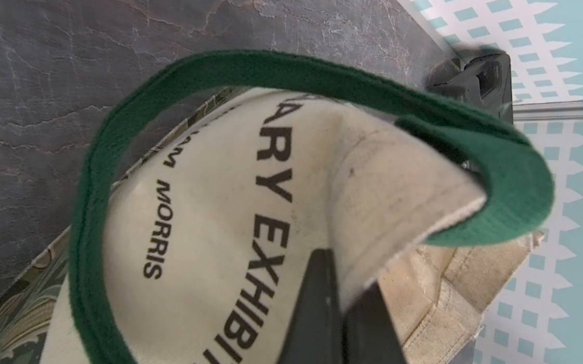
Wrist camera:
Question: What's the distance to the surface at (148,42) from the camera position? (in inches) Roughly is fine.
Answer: Approximately 12 in

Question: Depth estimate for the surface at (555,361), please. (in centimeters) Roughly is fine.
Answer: Approximately 77 cm

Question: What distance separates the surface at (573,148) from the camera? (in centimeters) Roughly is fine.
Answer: Approximately 78 cm

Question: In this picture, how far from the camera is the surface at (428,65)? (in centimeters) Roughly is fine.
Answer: Approximately 66 cm

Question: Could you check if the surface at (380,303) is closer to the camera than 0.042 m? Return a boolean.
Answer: False

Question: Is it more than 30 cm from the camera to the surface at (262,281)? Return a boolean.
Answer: False

